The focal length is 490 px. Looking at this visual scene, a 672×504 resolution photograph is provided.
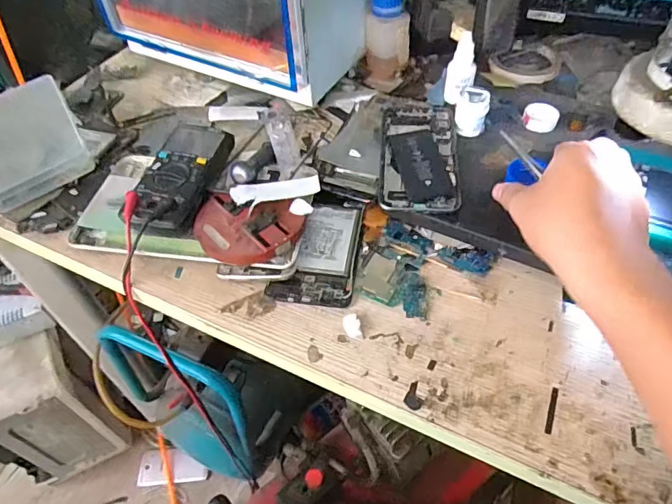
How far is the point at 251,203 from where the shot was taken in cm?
43.0

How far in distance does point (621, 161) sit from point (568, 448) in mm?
205

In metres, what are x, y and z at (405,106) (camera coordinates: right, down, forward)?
(0.077, -0.160, 0.533)

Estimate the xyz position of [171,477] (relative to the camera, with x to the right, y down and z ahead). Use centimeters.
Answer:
(-34.4, 47.3, 103.4)

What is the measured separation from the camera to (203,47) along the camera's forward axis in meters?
0.547

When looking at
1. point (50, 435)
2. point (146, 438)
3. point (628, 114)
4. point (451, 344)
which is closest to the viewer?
point (628, 114)

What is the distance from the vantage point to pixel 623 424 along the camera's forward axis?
33.3 cm

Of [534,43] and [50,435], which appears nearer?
[534,43]

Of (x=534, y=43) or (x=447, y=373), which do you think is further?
(x=534, y=43)

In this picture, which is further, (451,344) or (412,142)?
(412,142)

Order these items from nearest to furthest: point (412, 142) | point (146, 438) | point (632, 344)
point (632, 344)
point (412, 142)
point (146, 438)

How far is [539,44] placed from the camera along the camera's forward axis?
24.80 inches

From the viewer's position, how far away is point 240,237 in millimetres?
416

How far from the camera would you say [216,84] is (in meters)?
0.611

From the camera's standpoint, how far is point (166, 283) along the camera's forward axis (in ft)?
1.401

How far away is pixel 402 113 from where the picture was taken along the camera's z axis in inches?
20.32

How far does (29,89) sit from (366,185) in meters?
0.381

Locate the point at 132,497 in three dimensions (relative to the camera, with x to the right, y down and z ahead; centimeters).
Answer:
(-41.7, 50.5, 101.7)

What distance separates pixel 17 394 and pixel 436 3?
849mm

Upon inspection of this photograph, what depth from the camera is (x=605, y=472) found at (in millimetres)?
314

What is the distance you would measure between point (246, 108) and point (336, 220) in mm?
211

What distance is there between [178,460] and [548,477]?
917mm

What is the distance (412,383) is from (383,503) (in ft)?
1.455
